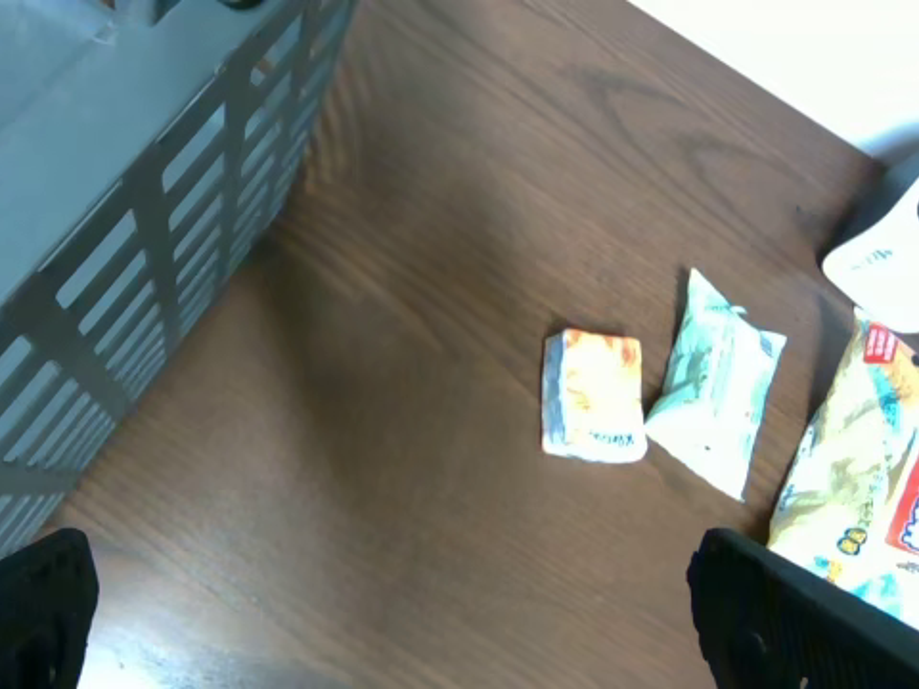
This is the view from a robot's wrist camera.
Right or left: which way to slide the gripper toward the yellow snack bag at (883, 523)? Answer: Right.
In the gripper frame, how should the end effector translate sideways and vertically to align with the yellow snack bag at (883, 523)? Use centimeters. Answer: Right by 28.0 centimeters, then down by 17.0 centimeters.
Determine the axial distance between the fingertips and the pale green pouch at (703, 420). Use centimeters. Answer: 23.7 centimeters.
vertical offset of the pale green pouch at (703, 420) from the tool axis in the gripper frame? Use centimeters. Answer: Down by 12.7 centimeters.
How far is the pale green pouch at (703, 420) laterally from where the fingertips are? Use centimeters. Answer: Right by 18.6 centimeters.
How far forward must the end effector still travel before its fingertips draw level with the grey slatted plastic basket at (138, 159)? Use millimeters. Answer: 20 millimeters.
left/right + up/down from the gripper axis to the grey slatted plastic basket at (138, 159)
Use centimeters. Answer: Left by 3.4 centimeters, then up by 5.7 centimeters.
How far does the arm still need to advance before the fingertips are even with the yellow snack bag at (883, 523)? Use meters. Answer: 0.198 meters.
